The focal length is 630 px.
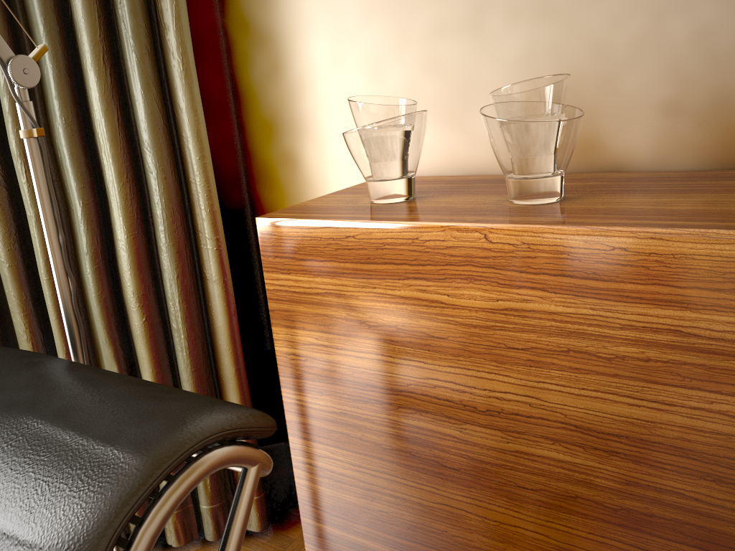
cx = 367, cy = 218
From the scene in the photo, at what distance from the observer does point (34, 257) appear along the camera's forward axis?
1.56 meters

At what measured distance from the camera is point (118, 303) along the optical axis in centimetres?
157

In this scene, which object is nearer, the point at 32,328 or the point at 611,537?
the point at 611,537

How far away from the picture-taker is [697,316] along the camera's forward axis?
76cm

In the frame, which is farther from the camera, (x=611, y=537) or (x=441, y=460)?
(x=441, y=460)

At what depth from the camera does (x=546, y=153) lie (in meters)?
0.93

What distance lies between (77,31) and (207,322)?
75cm

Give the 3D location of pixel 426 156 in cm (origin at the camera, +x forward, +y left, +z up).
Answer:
(141, -13, 14)

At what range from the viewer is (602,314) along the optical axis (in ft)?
2.70

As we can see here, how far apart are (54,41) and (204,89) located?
1.27ft

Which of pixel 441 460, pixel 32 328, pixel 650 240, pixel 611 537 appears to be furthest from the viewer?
pixel 32 328

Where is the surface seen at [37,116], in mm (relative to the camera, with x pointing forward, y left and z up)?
(1489, 774, 239)

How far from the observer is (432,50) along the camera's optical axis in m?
1.35

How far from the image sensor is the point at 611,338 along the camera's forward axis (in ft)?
2.70

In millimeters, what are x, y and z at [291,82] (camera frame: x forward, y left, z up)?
(1578, 189, 338)

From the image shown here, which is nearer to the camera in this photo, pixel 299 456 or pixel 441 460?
pixel 441 460

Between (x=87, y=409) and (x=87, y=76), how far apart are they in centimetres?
97

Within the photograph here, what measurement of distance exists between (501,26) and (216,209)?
77 centimetres

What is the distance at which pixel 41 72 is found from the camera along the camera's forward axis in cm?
143

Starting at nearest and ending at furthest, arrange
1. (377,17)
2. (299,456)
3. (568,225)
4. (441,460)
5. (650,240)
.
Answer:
(650,240) < (568,225) < (441,460) < (299,456) < (377,17)

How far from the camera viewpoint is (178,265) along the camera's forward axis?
1.51 m

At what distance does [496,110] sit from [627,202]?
23 cm

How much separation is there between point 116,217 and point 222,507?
2.56 ft
